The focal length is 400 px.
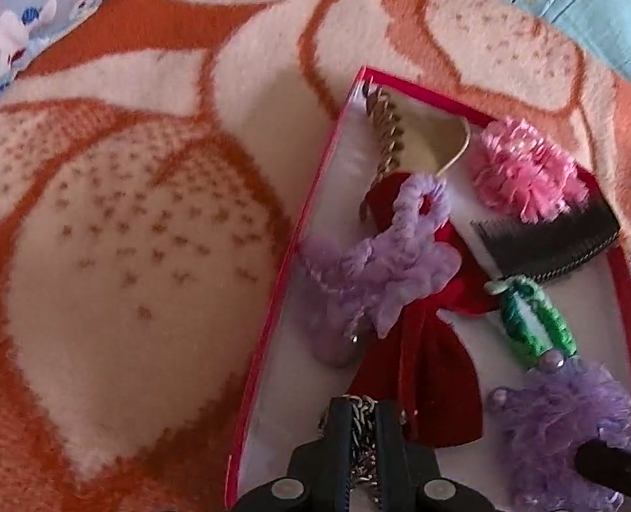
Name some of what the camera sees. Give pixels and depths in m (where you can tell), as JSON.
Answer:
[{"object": "fuzzy lilac scrunchie", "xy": [381, 259], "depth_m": 0.149}, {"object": "gold chain", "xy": [391, 135]}, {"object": "shallow red-rimmed box", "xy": [277, 304], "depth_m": 0.153}, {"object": "silver chain", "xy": [364, 448]}]

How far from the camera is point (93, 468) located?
0.364ft

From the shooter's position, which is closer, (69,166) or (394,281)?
(394,281)

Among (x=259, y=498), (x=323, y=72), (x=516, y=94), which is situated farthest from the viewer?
(x=516, y=94)

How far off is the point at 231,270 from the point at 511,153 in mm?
188

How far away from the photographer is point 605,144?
14.41 inches

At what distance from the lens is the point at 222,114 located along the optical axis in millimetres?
243

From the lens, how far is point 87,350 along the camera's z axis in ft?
0.46

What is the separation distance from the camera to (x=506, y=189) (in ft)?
0.77

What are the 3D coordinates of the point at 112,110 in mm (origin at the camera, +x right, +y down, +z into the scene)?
(-132, -97, 226)

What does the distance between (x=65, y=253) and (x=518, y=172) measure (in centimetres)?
26.1

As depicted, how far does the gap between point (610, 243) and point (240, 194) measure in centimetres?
24.5

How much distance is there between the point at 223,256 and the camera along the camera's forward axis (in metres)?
0.18

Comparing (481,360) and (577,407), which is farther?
(481,360)

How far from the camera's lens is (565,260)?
0.719 feet

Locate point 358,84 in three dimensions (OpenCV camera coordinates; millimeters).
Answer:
(27, -122, 265)

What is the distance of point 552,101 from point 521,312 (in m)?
0.31

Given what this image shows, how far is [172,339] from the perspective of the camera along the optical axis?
15.2 cm
